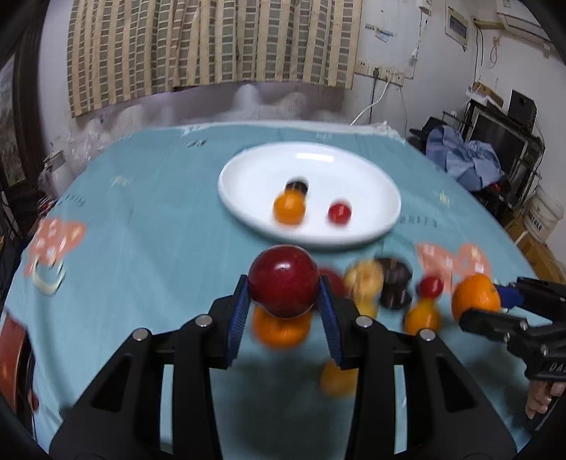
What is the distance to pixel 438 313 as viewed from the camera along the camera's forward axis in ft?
0.475

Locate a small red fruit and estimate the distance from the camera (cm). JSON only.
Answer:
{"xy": [339, 213], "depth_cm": 24.8}

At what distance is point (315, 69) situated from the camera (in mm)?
735

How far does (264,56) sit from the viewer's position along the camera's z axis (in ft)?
2.340

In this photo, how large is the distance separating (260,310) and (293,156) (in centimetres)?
29.4

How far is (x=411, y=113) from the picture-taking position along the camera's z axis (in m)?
1.054

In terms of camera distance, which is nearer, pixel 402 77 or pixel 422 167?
pixel 422 167

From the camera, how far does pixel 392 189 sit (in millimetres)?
291

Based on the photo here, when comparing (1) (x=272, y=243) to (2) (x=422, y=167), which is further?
(2) (x=422, y=167)

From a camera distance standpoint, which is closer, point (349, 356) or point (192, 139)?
point (349, 356)

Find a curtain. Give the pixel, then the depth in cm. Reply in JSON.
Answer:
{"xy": [212, 46], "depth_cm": 60.2}

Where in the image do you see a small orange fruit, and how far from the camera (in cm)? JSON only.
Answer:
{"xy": [288, 208], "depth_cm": 23.3}

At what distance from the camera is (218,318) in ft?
0.259

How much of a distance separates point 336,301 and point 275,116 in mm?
1084

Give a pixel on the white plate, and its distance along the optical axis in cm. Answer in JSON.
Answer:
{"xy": [371, 170], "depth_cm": 33.8}

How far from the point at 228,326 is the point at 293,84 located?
3.614 feet

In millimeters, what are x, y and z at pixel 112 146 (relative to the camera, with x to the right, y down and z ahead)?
(-456, -209, 421)

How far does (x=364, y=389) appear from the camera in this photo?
0.045 m

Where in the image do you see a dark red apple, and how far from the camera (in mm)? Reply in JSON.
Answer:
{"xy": [283, 279], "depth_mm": 95}

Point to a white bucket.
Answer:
(545, 212)

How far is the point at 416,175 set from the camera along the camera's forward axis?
38.7cm

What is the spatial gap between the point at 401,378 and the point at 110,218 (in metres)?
0.378

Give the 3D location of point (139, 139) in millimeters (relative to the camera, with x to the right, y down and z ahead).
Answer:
(-381, -227, 457)
